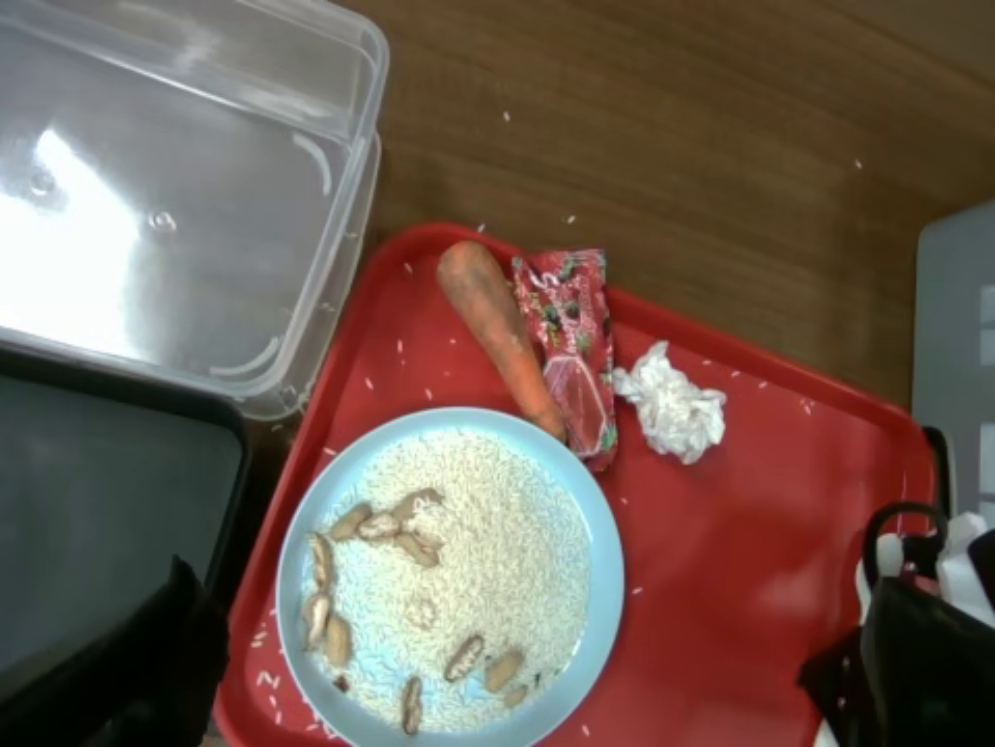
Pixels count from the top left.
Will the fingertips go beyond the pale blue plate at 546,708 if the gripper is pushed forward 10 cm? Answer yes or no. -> No
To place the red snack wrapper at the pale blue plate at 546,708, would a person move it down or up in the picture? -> Down
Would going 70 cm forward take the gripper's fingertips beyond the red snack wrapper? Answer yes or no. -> Yes
